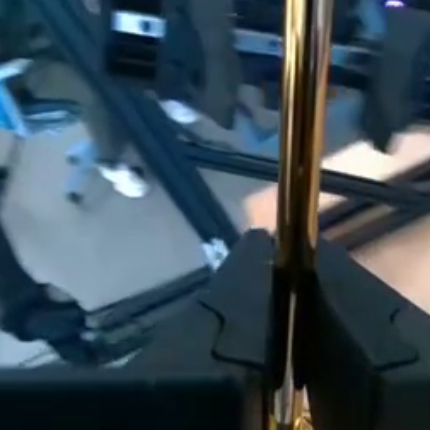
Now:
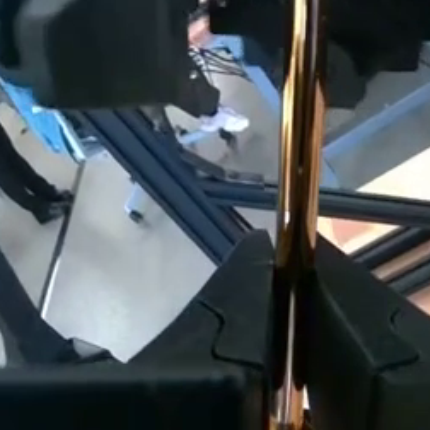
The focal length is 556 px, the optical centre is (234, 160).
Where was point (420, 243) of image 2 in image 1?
[357, 212]
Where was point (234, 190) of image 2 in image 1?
[209, 157]
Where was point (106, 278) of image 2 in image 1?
[39, 256]
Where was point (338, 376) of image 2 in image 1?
on the gripper
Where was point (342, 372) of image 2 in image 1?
on the gripper
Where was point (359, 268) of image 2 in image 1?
on the gripper
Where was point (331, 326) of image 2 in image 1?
on the gripper
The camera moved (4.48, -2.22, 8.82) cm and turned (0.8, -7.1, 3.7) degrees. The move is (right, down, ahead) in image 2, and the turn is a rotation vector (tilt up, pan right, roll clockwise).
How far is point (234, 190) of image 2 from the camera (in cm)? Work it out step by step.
Same point in image 1: (209, 157)
Lens distortion: small
Without the rotation = (209, 157) rotated by (-0.8, 7.1, -3.7) degrees = (278, 164)
Disparity in x = 278 − 234 = 44 px
Pixels from centre = 278 − 234 = 44 px
Depth = (focal length × move right − pixels from centre × move ahead) / disparity = (556 × 4.48 − 44 × 8.82) / 44 = (2490.88 − 388.08) / 44 = 2102.8 / 44 = 47.8 cm
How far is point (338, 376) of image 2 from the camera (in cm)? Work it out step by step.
Same point in image 1: it moves with the camera, so can't triangulate
Depth by eye ≈ 7.3 cm
